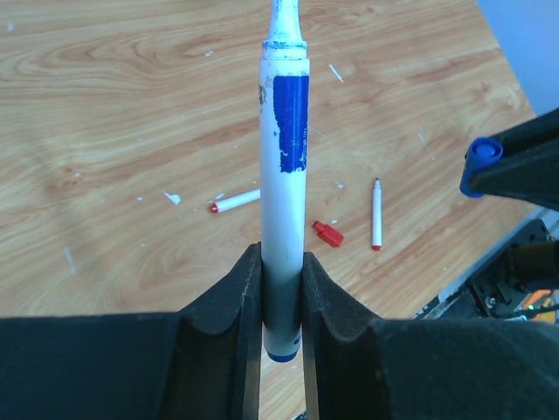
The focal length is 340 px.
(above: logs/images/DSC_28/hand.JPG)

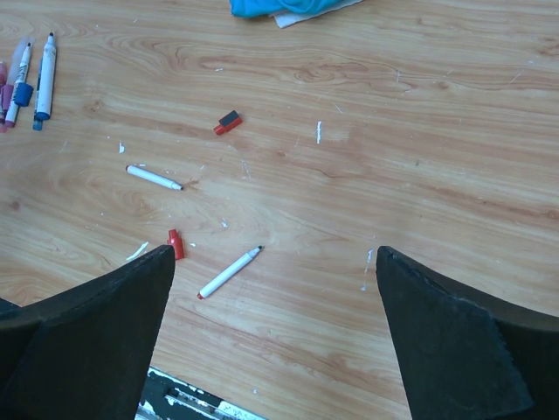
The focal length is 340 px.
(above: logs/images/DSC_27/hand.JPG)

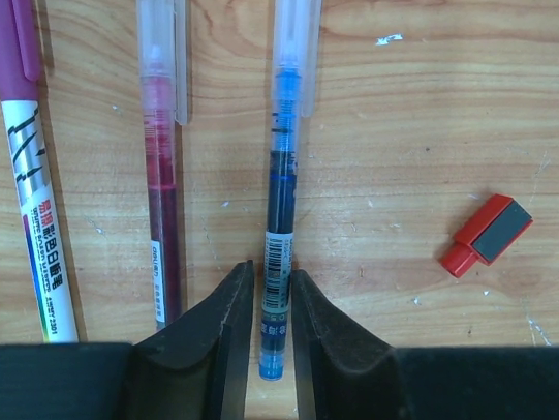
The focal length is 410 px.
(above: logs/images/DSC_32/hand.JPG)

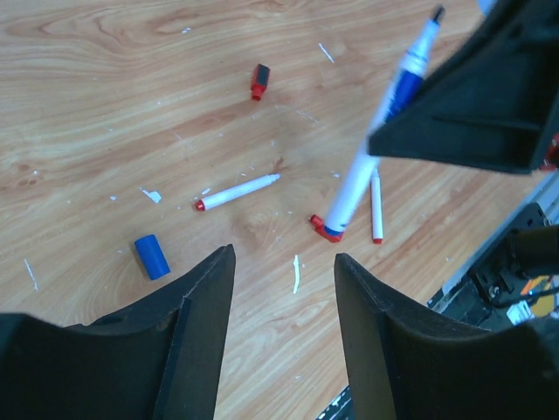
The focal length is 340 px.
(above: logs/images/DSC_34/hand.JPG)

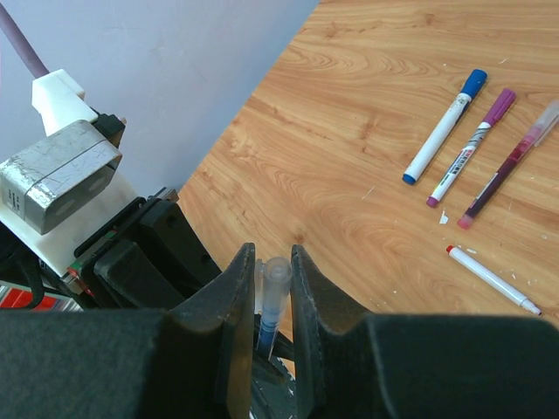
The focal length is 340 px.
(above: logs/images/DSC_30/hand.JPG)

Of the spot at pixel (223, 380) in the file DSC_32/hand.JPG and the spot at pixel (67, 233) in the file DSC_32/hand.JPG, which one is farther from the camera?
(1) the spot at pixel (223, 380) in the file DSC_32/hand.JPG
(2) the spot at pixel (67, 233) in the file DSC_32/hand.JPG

(2) the spot at pixel (67, 233) in the file DSC_32/hand.JPG

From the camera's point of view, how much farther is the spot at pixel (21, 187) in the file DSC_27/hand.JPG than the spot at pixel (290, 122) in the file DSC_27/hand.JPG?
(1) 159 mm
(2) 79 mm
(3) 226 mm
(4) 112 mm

(2) 79 mm

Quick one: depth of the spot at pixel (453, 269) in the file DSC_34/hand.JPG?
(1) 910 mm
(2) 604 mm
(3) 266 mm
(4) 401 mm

(4) 401 mm

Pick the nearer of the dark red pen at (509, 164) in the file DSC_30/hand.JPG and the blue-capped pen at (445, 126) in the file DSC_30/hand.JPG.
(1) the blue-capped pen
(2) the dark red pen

(2) the dark red pen

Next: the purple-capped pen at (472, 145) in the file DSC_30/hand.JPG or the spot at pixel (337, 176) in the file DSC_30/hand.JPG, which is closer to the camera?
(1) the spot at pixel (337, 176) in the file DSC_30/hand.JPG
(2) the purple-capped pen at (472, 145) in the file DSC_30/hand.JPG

(2) the purple-capped pen at (472, 145) in the file DSC_30/hand.JPG

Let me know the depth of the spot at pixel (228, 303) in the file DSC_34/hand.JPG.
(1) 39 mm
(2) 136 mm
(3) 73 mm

(2) 136 mm

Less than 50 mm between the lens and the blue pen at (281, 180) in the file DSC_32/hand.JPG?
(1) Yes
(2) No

(2) No

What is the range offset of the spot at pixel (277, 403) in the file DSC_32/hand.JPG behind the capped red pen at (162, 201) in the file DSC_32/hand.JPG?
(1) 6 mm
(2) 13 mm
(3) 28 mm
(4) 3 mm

(3) 28 mm

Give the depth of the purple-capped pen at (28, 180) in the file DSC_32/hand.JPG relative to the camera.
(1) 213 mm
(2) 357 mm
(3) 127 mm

(3) 127 mm

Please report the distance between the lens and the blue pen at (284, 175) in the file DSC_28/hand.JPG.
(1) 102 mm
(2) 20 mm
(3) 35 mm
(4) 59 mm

(1) 102 mm

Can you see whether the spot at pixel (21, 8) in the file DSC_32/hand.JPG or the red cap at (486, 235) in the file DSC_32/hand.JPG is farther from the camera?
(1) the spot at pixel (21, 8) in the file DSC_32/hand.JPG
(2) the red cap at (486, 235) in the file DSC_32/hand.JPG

(2) the red cap at (486, 235) in the file DSC_32/hand.JPG

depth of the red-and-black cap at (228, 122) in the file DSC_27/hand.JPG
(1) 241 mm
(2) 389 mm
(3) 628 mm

(2) 389 mm

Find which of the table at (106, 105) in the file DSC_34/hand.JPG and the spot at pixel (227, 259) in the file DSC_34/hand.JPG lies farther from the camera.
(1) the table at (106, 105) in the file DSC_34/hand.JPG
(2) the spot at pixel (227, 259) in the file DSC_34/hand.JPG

(1) the table at (106, 105) in the file DSC_34/hand.JPG

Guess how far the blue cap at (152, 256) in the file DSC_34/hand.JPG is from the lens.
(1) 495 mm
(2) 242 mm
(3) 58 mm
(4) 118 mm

(2) 242 mm

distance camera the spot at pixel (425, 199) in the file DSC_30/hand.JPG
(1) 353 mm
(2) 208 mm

(1) 353 mm

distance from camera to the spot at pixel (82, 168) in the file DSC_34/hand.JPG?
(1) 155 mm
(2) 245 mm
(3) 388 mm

(2) 245 mm

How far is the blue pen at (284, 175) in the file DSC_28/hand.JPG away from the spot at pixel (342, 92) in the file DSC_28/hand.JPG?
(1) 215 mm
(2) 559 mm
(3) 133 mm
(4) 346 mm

(4) 346 mm

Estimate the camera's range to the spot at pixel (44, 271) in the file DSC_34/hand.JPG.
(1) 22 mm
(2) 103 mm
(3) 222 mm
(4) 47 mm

(3) 222 mm

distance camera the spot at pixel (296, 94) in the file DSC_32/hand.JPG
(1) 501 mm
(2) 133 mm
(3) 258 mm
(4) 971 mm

(2) 133 mm

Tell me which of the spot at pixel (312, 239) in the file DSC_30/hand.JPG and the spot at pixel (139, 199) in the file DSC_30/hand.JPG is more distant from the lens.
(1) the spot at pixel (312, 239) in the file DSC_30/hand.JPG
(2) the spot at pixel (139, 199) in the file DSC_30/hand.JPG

(1) the spot at pixel (312, 239) in the file DSC_30/hand.JPG

